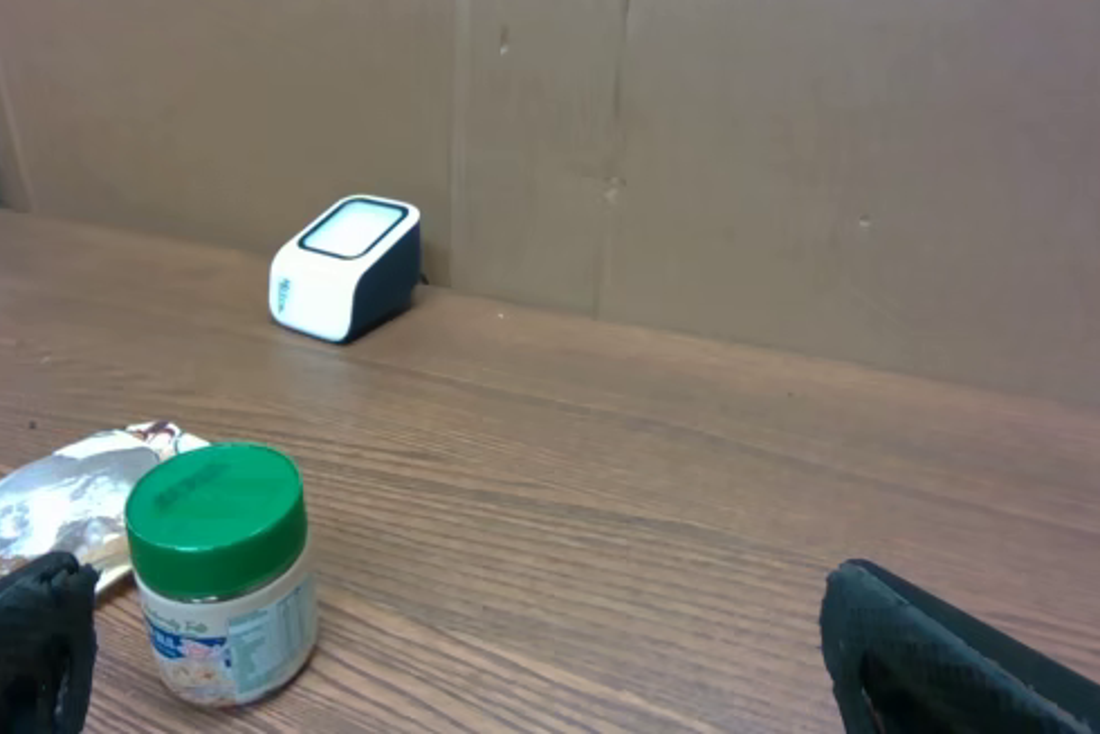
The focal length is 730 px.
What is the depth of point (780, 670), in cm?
30.9
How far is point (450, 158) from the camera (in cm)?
65.8
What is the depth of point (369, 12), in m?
0.641
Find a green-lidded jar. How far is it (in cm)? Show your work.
Position in the image: (216, 512)
Opposite edges: (140, 586), (311, 562)
Size in the image = sqrt((311 - 140)^2 + (586 - 562)^2) = 173 px
True size: about 6.2 cm
Distance from the camera = focal length * true size / size in the image = 730 * 6.2 / 173 = 26.2 cm
